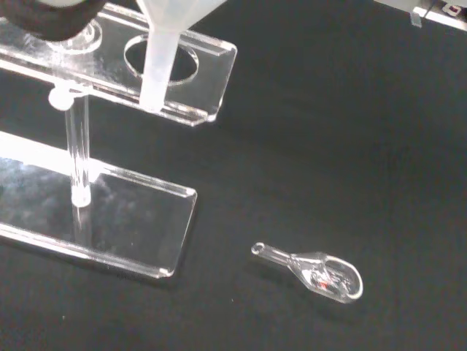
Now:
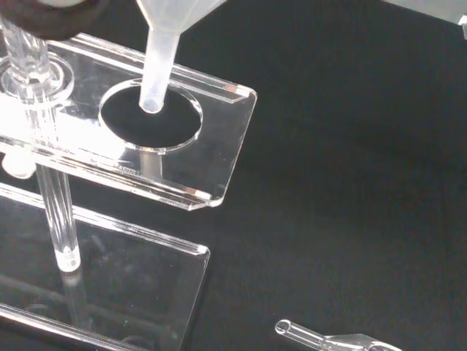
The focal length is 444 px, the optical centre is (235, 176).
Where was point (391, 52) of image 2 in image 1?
[349, 35]
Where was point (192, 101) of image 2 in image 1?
[190, 53]
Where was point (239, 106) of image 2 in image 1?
[224, 56]
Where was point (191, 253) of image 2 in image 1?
[181, 195]
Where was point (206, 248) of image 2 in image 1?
[193, 191]
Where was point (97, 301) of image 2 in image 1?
[105, 230]
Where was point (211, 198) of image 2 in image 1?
[208, 114]
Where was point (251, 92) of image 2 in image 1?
[233, 47]
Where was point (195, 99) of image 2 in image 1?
[193, 51]
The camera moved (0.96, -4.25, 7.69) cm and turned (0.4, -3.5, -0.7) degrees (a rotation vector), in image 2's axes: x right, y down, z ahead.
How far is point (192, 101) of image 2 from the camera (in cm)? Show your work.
Same point in image 1: (190, 53)
Lens distortion: small
Without the rotation = (190, 53) rotated by (-0.4, 3.5, 0.7) degrees = (219, 56)
Shift in y = 56 - 101 = -45 px
Pixels from centre = 56 - 176 = -120 px
Depth = (focal length * move down - pixels from centre * move ahead) / shift = (444 * (-4.25) - (-120) * 7.69) / (-45) = (-1887 - (-922.8)) / (-45) = -964.2 / (-45) = 21.4 cm
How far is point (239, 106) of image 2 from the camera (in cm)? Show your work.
Same point in image 1: (224, 56)
Lens distortion: small
Without the rotation = (224, 56) rotated by (-0.4, 3.5, 0.7) degrees = (253, 59)
Shift in y = 59 - 106 = -47 px
Pixels from centre = 59 - 176 = -117 px
Depth = (focal length * move down - pixels from centre * move ahead) / shift = (444 * (-4.25) - (-117) * 7.69) / (-47) = (-1887 - (-899.73)) / (-47) = -987.27 / (-47) = 21.0 cm
